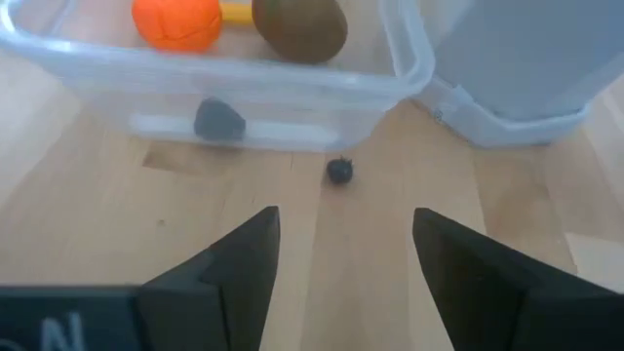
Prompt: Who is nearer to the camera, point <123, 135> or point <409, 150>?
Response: point <123, 135>

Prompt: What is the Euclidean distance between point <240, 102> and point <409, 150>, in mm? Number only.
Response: 109

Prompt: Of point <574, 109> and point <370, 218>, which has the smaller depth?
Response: point <370, 218>

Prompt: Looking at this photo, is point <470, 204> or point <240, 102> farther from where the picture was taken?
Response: point <470, 204>

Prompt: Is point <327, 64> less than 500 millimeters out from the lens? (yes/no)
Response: Yes.

